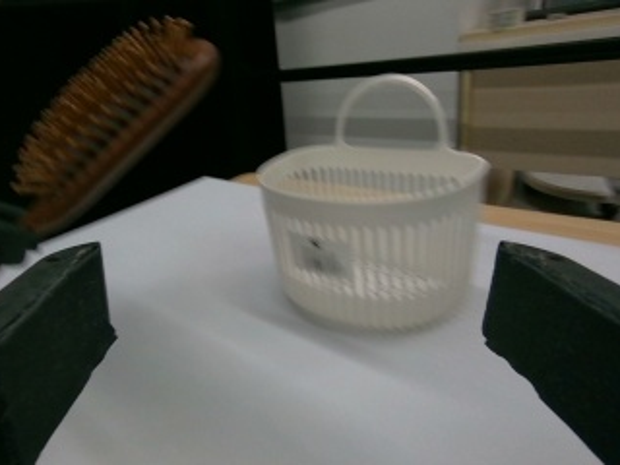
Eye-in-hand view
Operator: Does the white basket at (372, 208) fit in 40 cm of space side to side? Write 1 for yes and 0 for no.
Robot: 1
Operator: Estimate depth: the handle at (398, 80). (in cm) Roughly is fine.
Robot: 31
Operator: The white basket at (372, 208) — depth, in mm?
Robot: 244
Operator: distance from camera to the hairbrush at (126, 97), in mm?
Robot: 206
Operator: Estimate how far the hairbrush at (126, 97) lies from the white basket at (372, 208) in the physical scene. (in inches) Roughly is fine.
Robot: 6
